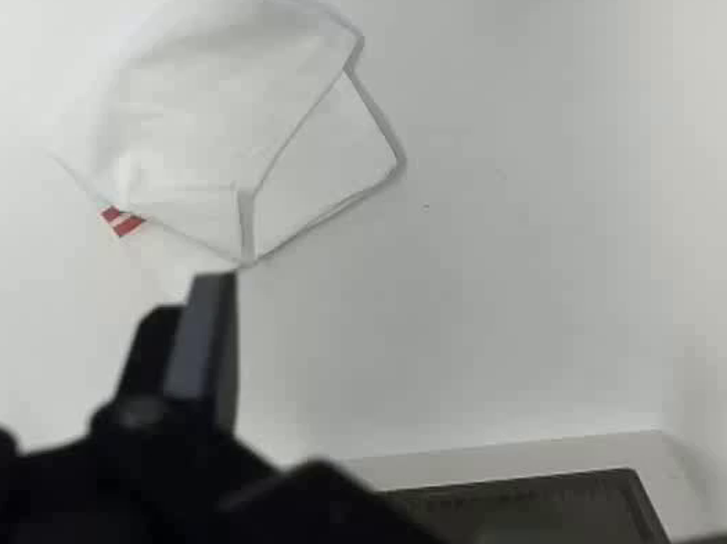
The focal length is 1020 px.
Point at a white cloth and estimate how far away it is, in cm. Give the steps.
Location: (222, 104)
Opposite edges: (106, 221), (358, 30)
Size in pixels = sqrt((358 - 106)^2 + (221 - 30)^2) = 316 px
Physical size: about 22.5 cm
Depth = focal length * physical size / size in pixels = 1020 * 22.5 / 316 = 72.6 cm
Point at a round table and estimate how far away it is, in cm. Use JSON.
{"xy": [680, 50], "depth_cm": 67.8}
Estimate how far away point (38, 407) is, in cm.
78.8
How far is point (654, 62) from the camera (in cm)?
68.2
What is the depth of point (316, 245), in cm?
74.2
